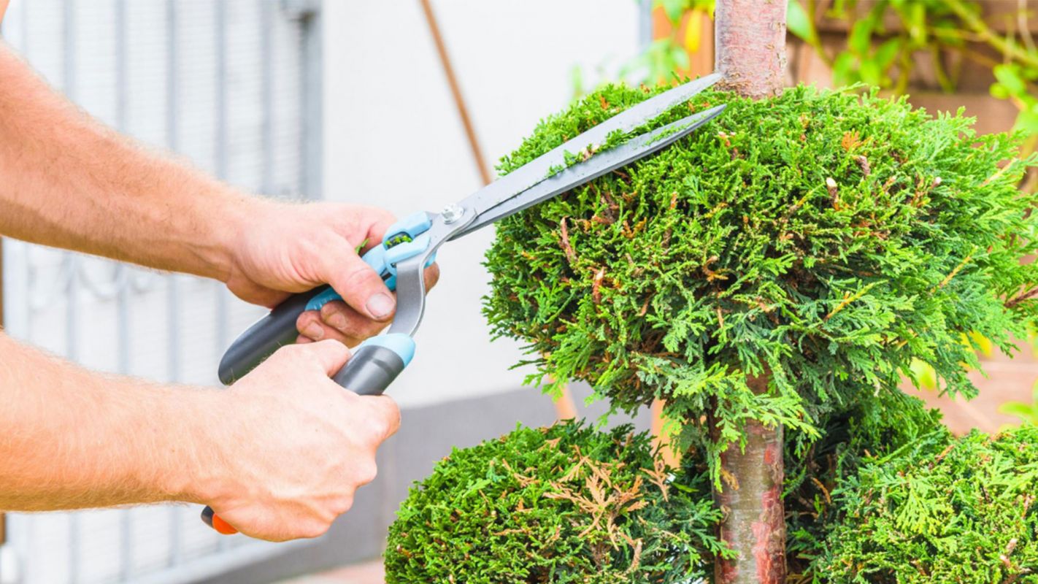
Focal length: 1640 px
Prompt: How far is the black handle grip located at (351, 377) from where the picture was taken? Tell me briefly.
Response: I'd say 1169mm.

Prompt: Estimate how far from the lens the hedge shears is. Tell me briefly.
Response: 1260mm or so.

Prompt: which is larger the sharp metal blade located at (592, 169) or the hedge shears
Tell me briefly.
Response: The hedge shears is physically larger.

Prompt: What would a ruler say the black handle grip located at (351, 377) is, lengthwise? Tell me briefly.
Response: My estimate is 178mm.

